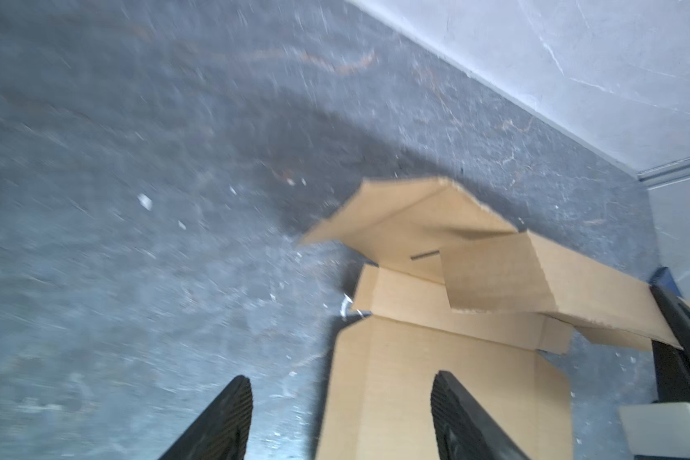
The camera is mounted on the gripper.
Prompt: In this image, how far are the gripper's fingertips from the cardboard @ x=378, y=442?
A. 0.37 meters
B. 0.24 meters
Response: B. 0.24 meters

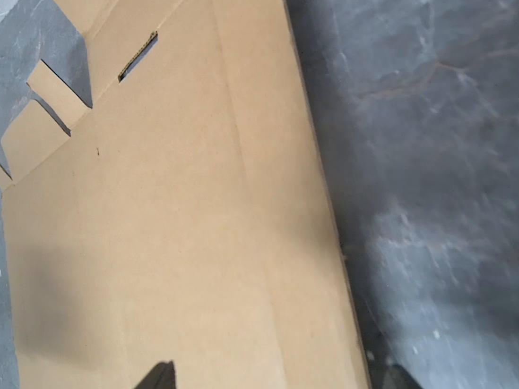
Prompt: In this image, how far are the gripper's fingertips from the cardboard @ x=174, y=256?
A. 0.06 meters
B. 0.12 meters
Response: B. 0.12 meters

